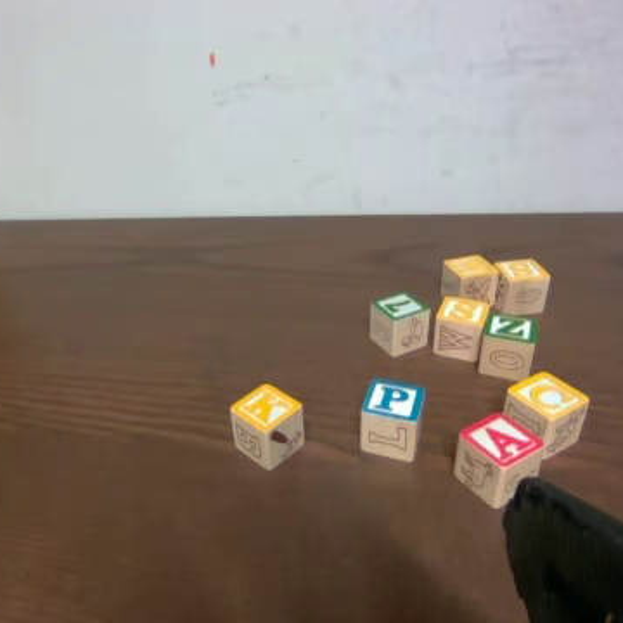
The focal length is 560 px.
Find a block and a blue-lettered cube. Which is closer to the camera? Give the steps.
Block: pixel (497, 459), depth ≈ 26.6 cm
Blue-lettered cube: pixel (393, 398), depth ≈ 30.9 cm
Comparison: 26.6 < 30.9
Answer: block
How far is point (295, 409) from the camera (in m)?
0.311
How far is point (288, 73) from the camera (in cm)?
54.9
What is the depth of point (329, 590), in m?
0.251
